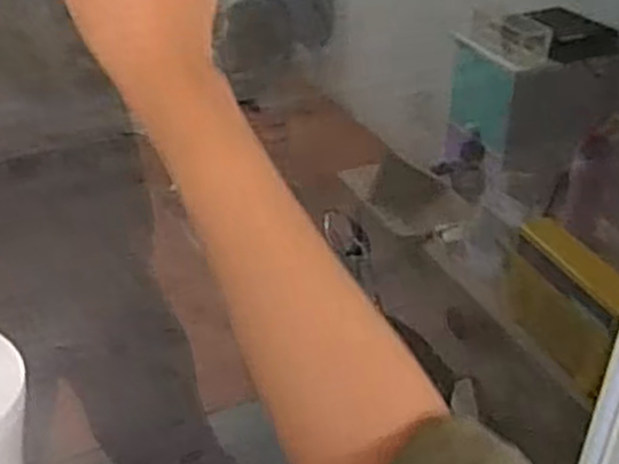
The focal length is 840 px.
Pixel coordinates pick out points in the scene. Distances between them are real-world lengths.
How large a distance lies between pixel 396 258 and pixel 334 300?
1.54 meters

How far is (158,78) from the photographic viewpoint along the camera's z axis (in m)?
0.39

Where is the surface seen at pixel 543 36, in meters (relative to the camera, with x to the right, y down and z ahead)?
(0.776, -0.634, 2.819)

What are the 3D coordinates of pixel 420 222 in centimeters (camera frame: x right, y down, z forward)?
(22.9, -1.4, 172.4)

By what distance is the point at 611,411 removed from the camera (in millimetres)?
1025

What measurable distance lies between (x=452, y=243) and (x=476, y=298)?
0.451 feet

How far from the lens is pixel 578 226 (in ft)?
6.94

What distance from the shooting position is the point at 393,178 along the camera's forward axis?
2.00m

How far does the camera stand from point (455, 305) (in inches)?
64.62

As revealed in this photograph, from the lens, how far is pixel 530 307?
1518 mm

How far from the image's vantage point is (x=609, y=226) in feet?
6.75

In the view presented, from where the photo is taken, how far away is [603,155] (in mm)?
1979

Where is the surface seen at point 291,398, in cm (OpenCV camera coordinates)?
(-0.7, 7.1, 35.0)

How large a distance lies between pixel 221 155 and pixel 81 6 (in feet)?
0.31

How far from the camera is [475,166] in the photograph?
200.8 cm

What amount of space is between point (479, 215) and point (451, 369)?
423mm
